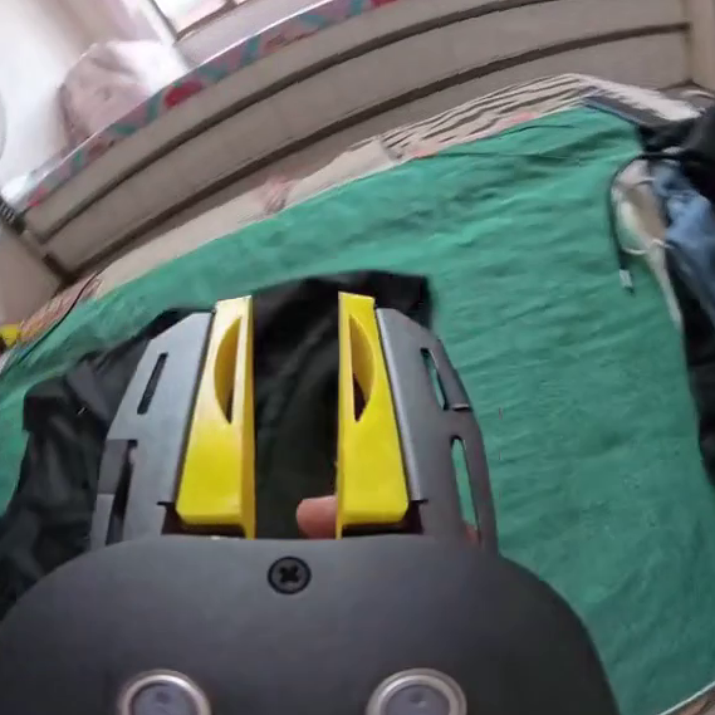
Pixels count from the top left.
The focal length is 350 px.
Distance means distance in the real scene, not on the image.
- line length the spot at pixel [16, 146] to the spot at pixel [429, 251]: 303 cm.
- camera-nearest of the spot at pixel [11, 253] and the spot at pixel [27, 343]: The spot at pixel [27, 343].
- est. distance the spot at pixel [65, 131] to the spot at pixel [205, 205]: 194 cm.
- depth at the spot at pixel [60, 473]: 54 cm.
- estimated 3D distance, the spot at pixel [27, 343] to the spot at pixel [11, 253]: 96 cm.
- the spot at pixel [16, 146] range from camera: 145 cm.
